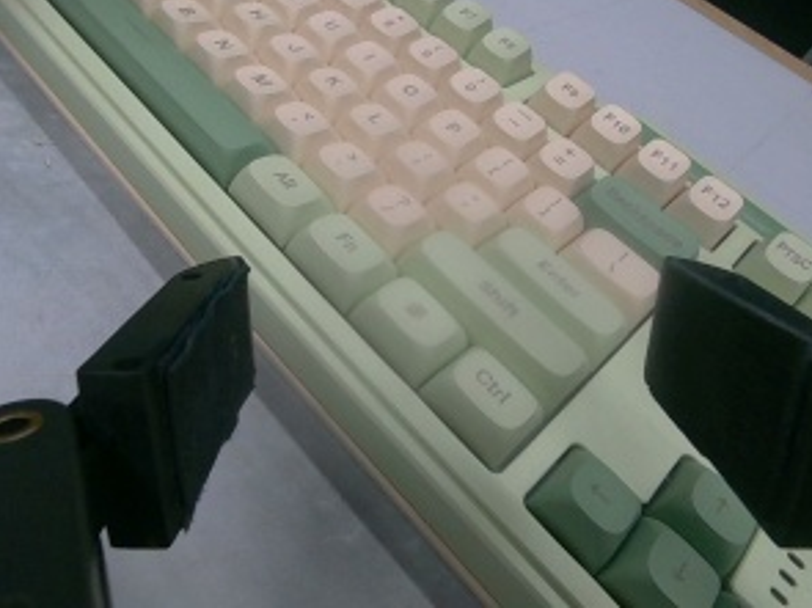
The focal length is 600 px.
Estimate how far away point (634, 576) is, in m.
0.111
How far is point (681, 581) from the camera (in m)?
0.110
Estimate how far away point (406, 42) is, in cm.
19.8
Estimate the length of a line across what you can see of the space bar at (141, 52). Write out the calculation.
True size ≈ 1.8 cm
Endpoints: (119, 75), (162, 33)
Apparent size = √((162 - 119)² + (75 - 33)²) = 60 px
